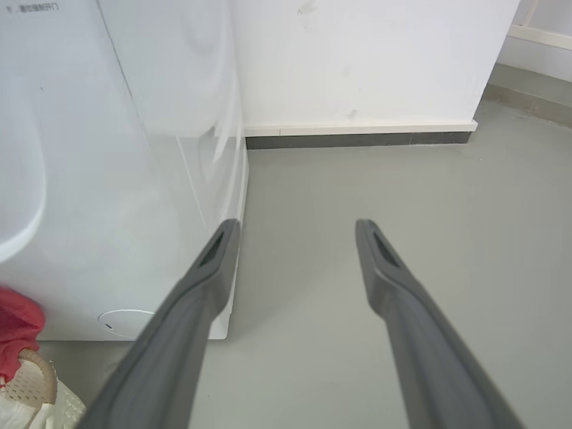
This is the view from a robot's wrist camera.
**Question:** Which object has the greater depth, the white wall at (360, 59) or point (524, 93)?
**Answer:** point (524, 93)

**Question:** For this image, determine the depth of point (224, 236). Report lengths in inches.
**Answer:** 3.9 in

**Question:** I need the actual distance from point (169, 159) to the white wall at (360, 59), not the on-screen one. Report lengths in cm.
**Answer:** 64.3 cm

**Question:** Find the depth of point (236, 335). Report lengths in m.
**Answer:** 0.509 m

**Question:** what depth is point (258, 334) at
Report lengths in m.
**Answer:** 0.509 m

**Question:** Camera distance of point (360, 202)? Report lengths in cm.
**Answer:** 73.2 cm

